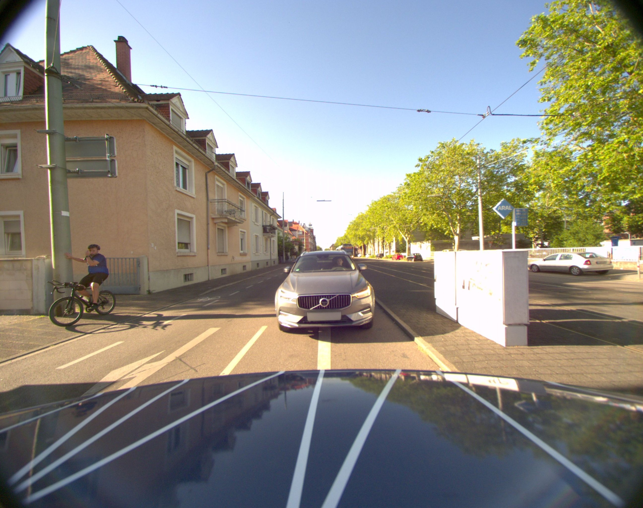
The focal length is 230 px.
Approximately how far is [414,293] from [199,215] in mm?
12232

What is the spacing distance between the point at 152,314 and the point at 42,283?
2.53m

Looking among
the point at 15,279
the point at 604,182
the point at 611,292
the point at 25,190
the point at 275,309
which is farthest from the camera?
the point at 604,182

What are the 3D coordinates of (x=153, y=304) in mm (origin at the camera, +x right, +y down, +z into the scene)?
(-6136, 1731, 8172)

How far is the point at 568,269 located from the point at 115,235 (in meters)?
24.5

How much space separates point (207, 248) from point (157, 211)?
4.32 m

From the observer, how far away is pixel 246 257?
68.4 ft

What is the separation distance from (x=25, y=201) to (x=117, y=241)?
4.06 m

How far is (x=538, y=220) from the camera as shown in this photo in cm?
4172

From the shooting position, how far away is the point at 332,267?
733cm

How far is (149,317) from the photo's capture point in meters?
6.73

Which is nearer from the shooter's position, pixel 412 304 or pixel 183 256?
pixel 412 304

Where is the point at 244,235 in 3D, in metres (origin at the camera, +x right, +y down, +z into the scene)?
(-7.26, -1.91, 20.88)

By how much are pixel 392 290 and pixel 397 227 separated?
39.3 m

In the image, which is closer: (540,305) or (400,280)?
(540,305)

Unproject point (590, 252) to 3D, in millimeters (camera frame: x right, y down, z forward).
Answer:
(19640, -318, 16579)

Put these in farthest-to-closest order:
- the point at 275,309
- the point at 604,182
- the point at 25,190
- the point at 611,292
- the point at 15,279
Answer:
the point at 604,182
the point at 25,190
the point at 611,292
the point at 15,279
the point at 275,309

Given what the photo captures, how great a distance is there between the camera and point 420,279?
1230 cm

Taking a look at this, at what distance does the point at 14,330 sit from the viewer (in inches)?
204

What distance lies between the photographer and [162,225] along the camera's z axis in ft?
33.3

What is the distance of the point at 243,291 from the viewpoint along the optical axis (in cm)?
1090

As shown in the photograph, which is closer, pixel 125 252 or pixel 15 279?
pixel 15 279

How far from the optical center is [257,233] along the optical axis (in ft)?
80.5
